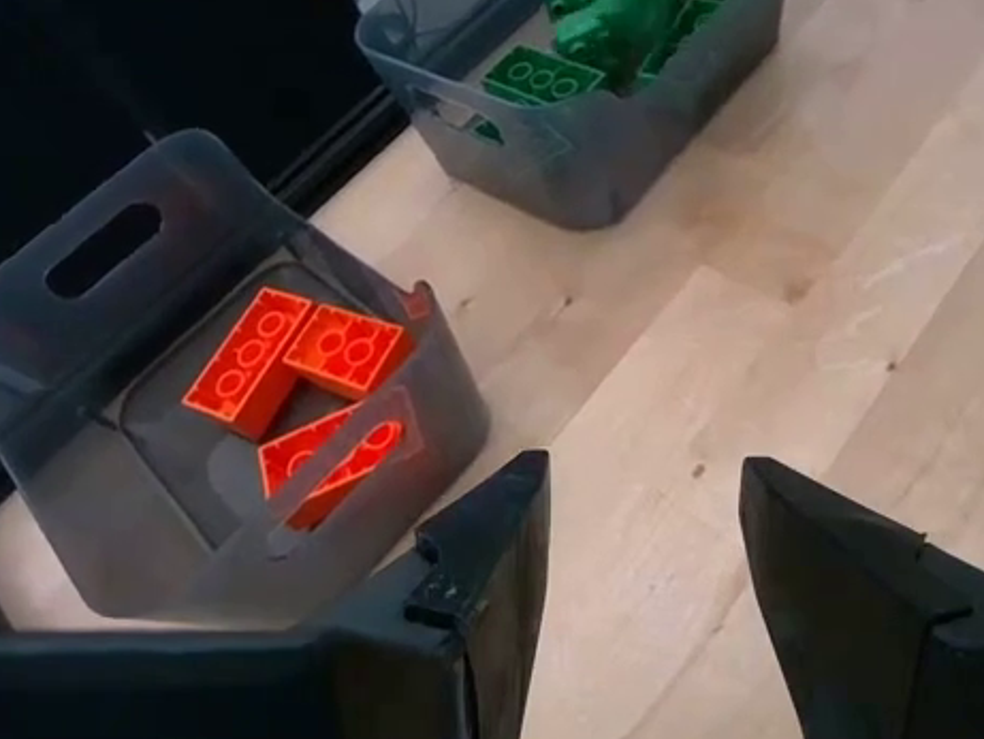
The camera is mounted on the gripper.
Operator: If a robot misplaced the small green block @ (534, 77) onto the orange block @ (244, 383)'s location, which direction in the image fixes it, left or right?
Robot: right
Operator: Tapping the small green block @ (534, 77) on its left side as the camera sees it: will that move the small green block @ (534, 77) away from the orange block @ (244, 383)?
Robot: yes
